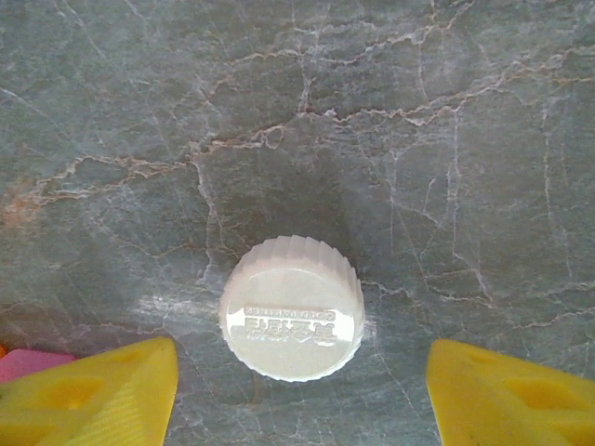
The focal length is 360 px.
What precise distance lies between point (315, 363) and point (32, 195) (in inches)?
3.96

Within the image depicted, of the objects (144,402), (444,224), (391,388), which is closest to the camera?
(144,402)

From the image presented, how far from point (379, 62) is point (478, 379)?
0.07 meters

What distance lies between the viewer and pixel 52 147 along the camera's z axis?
10.6cm

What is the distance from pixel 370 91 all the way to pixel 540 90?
0.04m

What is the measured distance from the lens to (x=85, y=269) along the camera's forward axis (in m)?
0.12

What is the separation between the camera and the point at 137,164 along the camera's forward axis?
0.345 feet

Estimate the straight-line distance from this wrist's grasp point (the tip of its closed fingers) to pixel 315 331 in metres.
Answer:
0.008

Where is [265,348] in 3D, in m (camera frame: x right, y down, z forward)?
(-0.010, 0.036, 0.103)

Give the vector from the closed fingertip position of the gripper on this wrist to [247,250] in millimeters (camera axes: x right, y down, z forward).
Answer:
(-17, -26, 18)

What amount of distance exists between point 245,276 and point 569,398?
0.237ft

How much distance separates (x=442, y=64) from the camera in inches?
3.50

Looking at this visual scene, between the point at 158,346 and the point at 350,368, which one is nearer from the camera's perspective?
the point at 158,346

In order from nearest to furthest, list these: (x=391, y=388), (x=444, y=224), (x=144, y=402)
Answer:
1. (x=144, y=402)
2. (x=444, y=224)
3. (x=391, y=388)

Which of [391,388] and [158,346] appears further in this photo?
[391,388]

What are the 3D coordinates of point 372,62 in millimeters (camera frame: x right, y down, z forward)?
(18, -39, 90)

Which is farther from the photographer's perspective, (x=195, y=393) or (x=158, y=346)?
(x=195, y=393)

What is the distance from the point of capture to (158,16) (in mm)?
91

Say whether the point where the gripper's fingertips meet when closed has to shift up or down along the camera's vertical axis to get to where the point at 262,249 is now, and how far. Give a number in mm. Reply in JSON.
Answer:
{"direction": "up", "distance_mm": 27}

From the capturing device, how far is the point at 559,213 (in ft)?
0.32

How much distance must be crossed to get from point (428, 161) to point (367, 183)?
0.02 metres

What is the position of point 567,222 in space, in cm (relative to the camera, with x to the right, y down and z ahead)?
(7.3, 0.1, 9.9)

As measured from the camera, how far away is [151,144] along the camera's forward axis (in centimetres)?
10.3

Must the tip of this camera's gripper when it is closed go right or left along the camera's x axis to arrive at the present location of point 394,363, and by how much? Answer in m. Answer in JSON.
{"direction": "right", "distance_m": 0.031}

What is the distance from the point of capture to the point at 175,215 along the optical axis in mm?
109

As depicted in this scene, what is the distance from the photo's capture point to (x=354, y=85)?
0.09 metres
